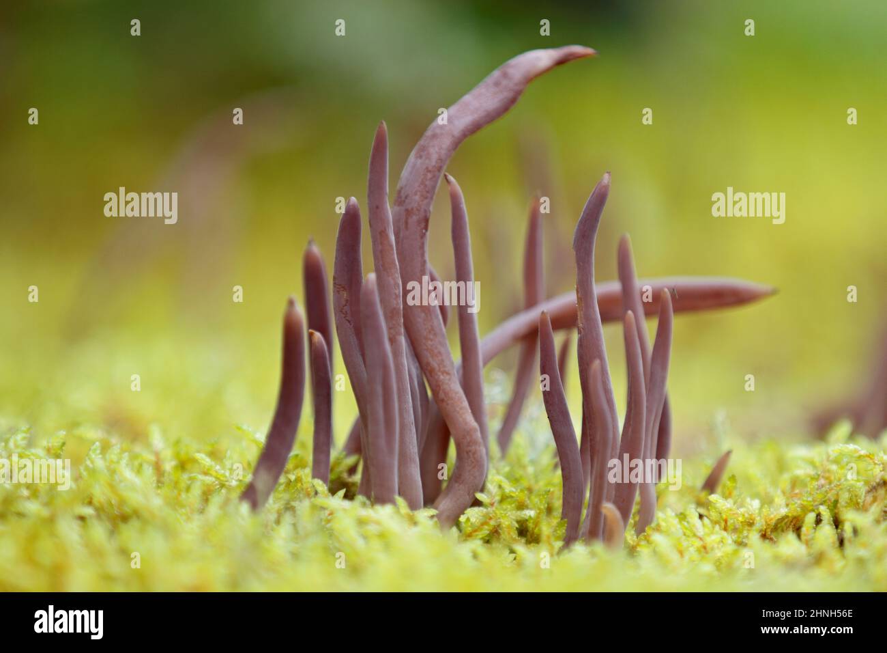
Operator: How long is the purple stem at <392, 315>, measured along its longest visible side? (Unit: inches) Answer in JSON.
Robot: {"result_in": 2.3}
